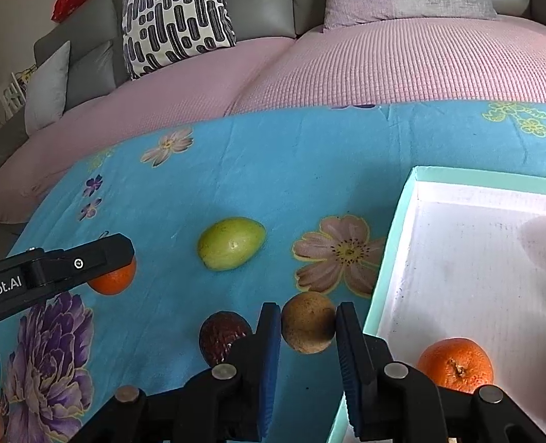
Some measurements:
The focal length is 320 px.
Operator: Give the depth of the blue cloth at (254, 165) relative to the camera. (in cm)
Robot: 31.6cm.
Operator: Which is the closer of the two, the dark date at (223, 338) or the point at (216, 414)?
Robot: The point at (216, 414).
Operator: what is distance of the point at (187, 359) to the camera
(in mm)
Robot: 193mm.
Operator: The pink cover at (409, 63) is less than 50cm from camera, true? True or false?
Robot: True.
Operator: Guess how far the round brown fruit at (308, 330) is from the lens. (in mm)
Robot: 117mm.
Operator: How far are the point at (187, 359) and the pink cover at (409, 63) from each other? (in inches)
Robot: 17.6in.
